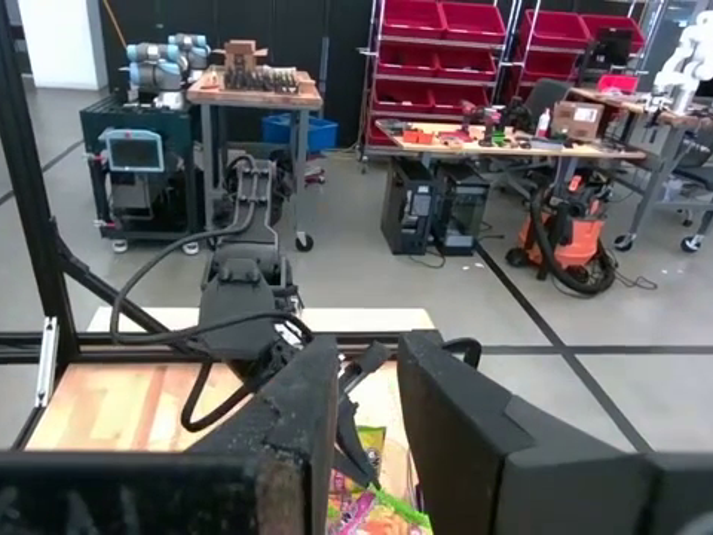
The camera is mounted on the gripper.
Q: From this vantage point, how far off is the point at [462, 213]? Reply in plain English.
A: The distance between the lens and the point at [462, 213] is 330.1 centimeters.
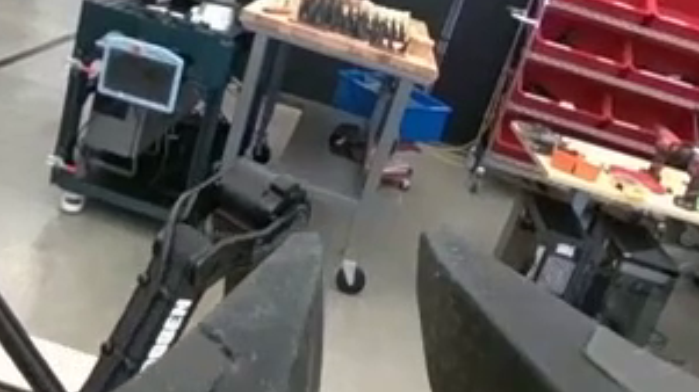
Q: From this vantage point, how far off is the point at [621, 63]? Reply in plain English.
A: The distance between the lens and the point at [621, 63] is 443.4 centimeters.
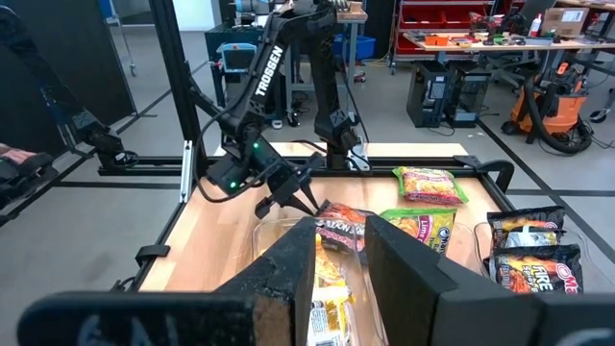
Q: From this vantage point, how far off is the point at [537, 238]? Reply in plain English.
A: The distance between the lens and the point at [537, 238] is 46.1 centimeters.
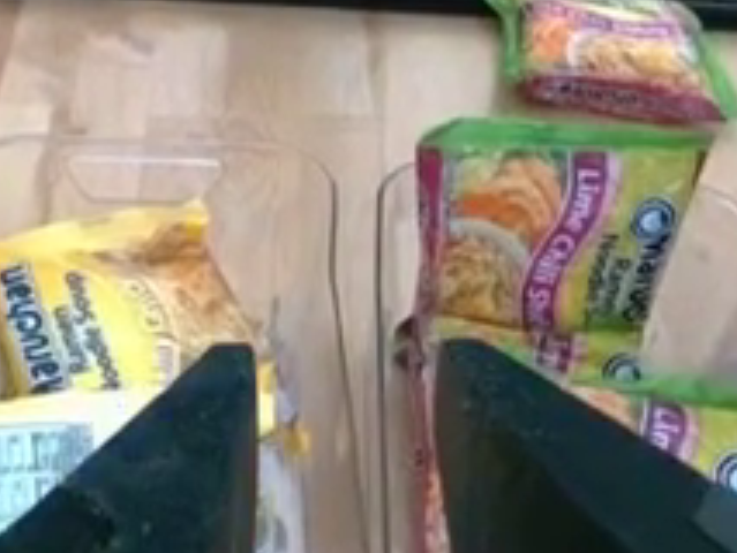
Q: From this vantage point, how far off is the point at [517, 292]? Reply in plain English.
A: The distance between the lens and the point at [517, 292] is 51.2 centimeters.
